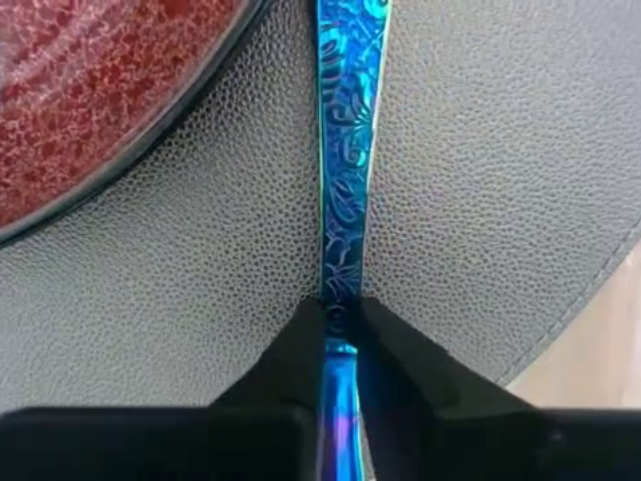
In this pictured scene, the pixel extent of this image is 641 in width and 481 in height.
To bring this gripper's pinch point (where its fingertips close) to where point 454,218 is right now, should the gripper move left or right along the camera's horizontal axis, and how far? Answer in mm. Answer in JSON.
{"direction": "right", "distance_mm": 25}

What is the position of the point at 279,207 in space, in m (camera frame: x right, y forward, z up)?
(-0.009, 0.091, 0.007)

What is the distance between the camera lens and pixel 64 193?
0.280 feet

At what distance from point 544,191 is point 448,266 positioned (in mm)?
26

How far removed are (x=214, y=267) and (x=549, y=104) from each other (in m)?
0.078

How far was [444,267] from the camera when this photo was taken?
0.099 meters

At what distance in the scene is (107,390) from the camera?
98 mm

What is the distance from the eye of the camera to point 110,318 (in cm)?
9.3

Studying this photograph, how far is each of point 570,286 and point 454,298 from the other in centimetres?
2.8

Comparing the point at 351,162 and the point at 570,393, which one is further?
the point at 570,393

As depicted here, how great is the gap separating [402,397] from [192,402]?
0.057m

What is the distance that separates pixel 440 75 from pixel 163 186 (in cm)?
6.0

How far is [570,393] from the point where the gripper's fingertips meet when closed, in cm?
6.3

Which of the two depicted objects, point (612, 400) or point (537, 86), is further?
point (612, 400)

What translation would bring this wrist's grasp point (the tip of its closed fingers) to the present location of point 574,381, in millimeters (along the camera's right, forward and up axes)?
(60, 2, -17)

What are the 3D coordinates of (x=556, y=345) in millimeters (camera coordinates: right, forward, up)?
(57, 108, -26)

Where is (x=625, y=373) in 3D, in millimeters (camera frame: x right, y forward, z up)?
(77, 113, -34)

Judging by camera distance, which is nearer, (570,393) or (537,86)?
(537,86)

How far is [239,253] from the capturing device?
93 mm

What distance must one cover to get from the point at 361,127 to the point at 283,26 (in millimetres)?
25

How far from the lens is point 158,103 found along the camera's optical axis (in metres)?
0.083

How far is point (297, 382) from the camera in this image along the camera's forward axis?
6.3cm

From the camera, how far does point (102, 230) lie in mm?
89

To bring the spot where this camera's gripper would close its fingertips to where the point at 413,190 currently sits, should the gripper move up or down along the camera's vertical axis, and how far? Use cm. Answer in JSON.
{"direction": "up", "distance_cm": 3.0}

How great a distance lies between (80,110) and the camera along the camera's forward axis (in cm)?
8.2
